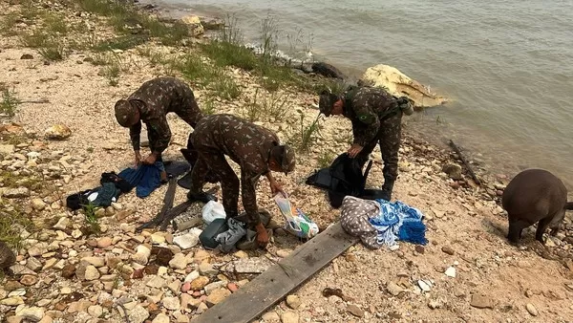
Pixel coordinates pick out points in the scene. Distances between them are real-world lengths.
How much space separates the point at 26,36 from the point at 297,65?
6676 mm

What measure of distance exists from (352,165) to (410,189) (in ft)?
3.57

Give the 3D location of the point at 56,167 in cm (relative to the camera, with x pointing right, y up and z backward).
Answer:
(-302, -8, -558)

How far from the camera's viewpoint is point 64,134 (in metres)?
6.31

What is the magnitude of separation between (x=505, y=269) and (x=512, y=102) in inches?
260

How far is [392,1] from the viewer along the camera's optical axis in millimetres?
18125

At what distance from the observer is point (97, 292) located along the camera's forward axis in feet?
12.7

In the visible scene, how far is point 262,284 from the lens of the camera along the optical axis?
161 inches

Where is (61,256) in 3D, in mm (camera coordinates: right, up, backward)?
(-2241, -947, -4227)

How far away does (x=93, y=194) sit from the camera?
502cm

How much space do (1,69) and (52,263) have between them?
20.8 ft

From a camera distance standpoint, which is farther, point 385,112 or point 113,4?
point 113,4

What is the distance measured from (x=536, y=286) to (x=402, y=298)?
1.66m

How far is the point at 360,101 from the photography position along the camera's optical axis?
5.18 metres

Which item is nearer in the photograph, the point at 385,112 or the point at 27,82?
the point at 385,112

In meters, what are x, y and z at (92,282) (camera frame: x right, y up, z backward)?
(-1.82, -1.13, -3.97)

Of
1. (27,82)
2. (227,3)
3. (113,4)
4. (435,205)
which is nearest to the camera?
(435,205)

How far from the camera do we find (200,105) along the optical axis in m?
7.84

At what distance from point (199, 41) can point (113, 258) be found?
9.15 meters

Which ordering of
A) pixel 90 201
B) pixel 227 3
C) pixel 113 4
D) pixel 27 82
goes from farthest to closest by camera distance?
1. pixel 227 3
2. pixel 113 4
3. pixel 27 82
4. pixel 90 201

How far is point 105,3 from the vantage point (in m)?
14.5

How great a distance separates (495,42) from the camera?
44.6ft

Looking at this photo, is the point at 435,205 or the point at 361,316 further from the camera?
the point at 435,205
